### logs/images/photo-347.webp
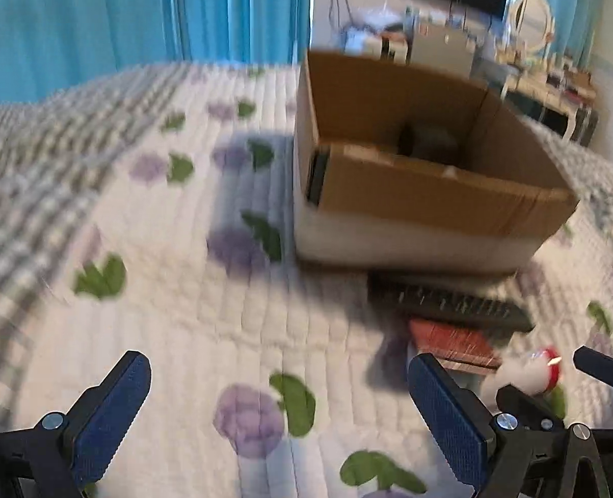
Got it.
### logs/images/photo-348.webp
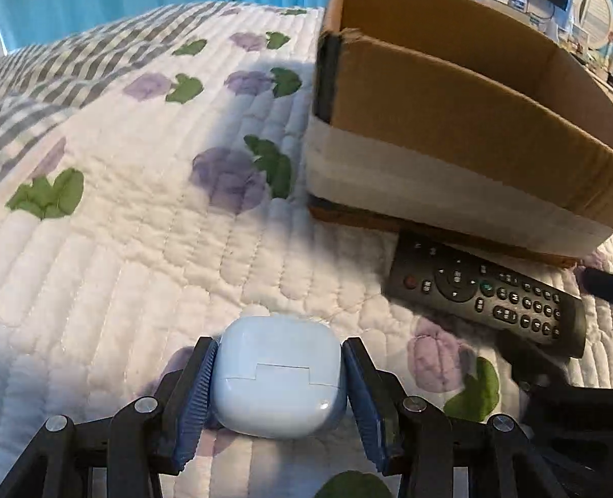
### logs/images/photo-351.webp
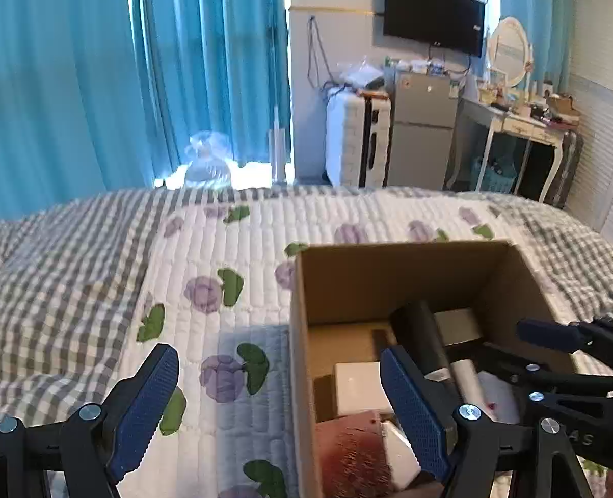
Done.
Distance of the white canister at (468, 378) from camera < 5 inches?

no

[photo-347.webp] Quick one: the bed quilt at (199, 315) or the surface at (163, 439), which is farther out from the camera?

the bed quilt at (199, 315)

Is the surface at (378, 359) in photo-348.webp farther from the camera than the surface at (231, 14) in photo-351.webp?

no

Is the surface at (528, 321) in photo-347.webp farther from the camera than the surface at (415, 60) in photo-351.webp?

no

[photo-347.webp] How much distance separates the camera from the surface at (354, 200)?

6.7 inches

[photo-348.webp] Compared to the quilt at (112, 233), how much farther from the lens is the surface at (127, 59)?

3.6 inches

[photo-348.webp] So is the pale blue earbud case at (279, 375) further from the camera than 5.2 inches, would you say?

no

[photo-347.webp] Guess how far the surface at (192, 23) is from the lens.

62.9 inches

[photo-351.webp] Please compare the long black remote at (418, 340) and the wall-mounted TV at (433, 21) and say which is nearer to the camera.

the long black remote

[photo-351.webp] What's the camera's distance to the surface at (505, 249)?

10.6 inches

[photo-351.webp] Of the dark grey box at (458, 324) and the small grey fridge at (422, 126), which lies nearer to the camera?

the dark grey box

